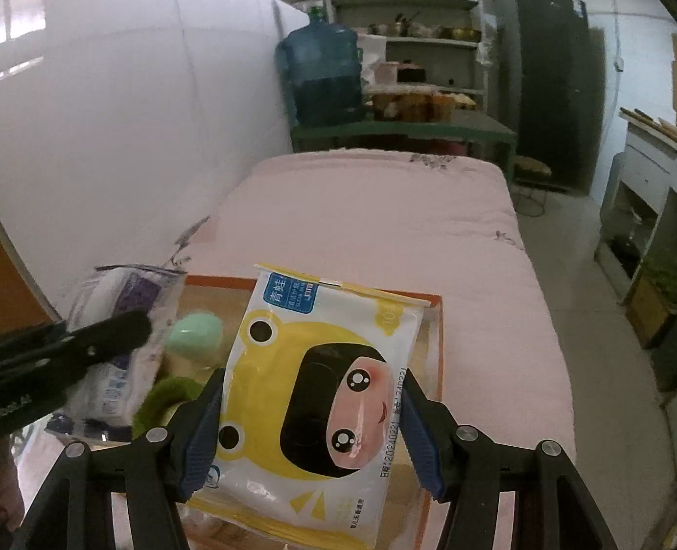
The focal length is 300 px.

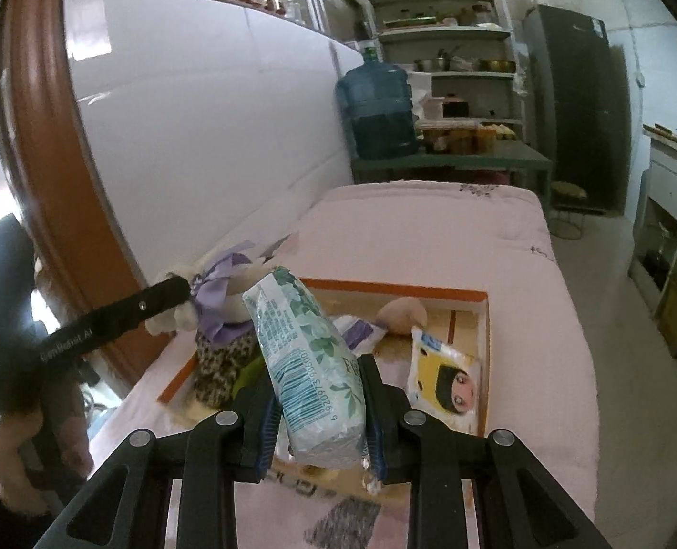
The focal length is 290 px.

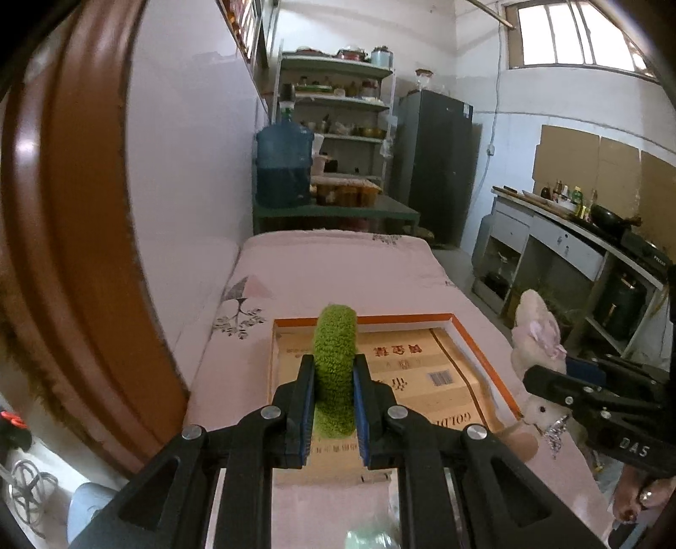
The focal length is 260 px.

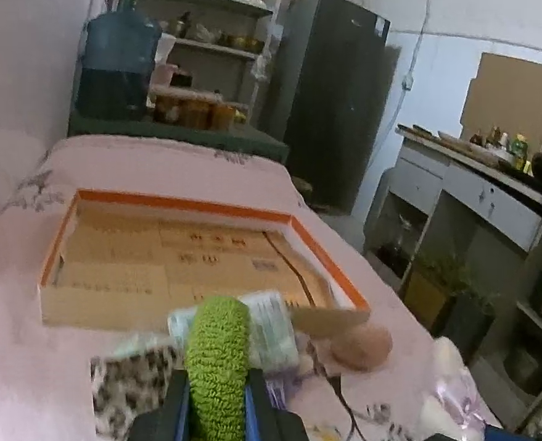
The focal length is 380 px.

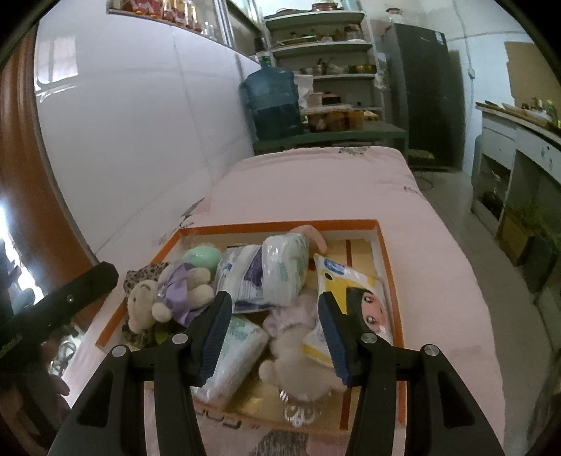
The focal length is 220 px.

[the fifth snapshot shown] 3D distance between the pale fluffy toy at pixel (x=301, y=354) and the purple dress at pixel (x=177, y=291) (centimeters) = 11.8
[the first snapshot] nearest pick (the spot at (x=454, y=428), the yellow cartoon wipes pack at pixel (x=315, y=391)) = spot at (x=454, y=428)
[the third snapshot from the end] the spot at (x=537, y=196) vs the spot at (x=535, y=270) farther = spot at (x=535, y=270)
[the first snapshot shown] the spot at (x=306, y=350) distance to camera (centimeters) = 11.3
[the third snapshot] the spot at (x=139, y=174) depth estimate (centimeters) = 16.2
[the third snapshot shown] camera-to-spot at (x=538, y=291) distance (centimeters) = 121.1
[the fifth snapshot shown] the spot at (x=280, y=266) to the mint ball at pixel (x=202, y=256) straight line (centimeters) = 11.8
